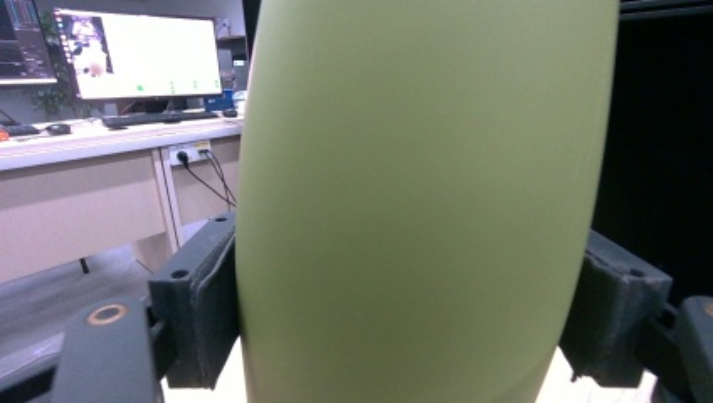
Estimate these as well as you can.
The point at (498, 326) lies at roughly 6.1 cm from the camera.
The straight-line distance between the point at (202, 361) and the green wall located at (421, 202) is 5.3 cm.
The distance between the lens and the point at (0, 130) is 117.5 cm.
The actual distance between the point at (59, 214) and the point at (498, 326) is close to 153.5 cm.
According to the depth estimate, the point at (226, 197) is 162.3 cm from the camera.
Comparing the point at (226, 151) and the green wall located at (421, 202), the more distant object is the point at (226, 151).
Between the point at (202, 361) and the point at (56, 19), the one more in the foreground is the point at (202, 361).
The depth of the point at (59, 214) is 121.1 cm.
